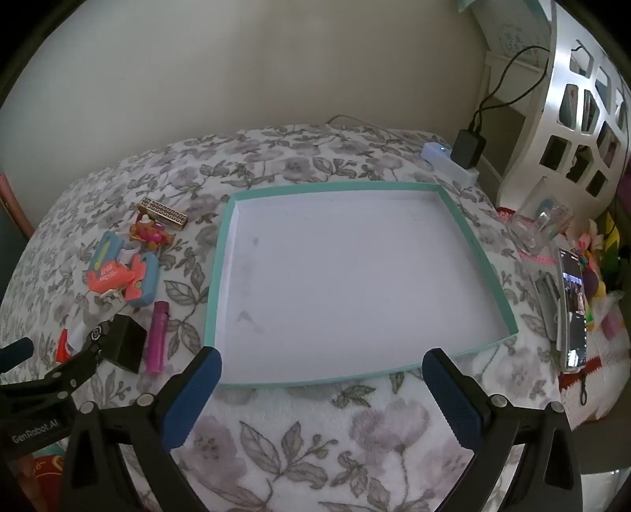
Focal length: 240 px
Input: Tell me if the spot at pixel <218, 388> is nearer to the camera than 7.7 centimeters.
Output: No
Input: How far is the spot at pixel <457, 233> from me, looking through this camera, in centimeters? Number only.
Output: 27.8
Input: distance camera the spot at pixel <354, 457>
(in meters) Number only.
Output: 0.154
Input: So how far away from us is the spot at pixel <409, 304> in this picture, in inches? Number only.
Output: 9.0
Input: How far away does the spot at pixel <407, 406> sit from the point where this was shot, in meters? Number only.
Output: 0.177
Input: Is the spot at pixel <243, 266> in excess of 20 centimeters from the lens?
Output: Yes
